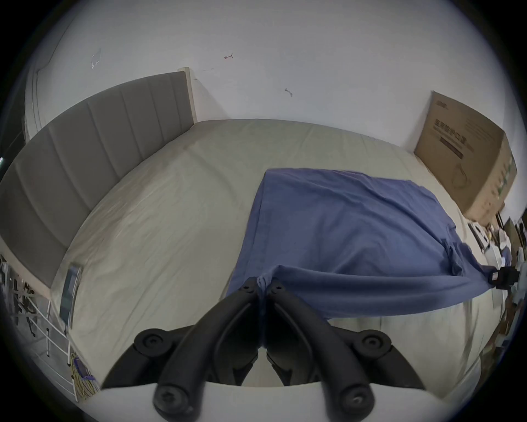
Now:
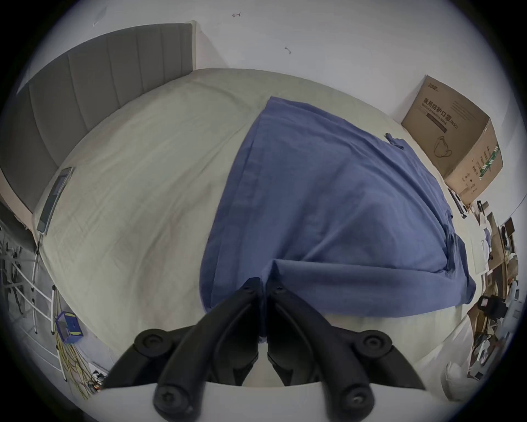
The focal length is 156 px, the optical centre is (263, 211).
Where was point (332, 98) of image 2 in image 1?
[344, 150]
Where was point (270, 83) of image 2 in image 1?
[274, 144]
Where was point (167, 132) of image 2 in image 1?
[163, 257]
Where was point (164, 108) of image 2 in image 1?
[158, 203]
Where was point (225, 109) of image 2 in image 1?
[222, 214]
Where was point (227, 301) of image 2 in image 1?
on the gripper
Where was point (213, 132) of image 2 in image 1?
[210, 266]
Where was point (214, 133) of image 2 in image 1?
[212, 269]
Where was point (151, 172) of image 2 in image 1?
[158, 320]
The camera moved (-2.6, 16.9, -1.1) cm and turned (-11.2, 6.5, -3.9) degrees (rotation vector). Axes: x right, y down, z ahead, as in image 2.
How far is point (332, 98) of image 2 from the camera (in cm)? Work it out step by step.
Match in image 1: (344, 150)
Lens distortion: too large to triangulate
Depth ≈ 50.5 cm
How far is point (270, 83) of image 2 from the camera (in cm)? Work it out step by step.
Match in image 1: (274, 144)
Lens distortion: too large to triangulate
Depth ≈ 47.5 cm
